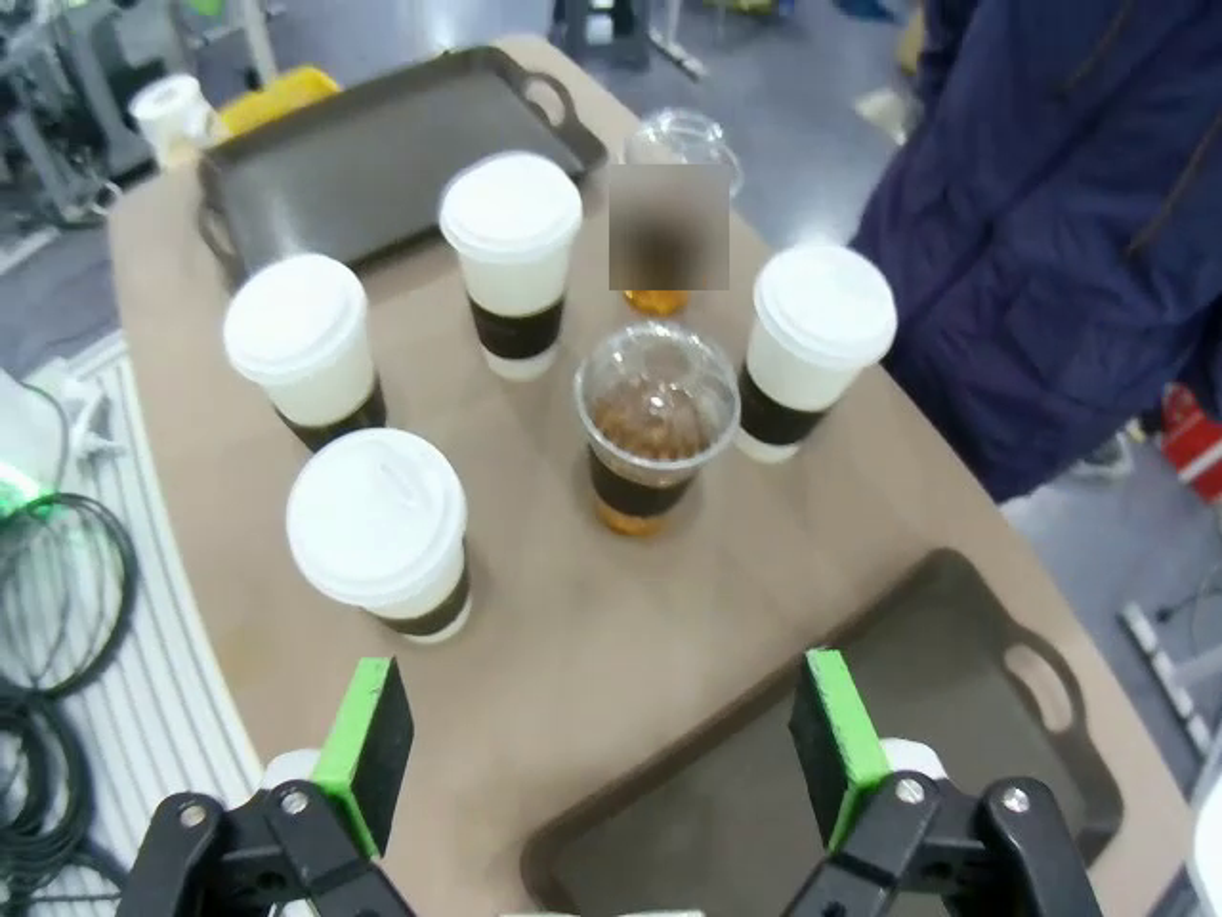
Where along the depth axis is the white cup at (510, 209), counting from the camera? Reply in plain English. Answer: The depth is 40.5 cm.
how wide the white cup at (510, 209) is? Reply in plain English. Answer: It's about 7.6 cm across.
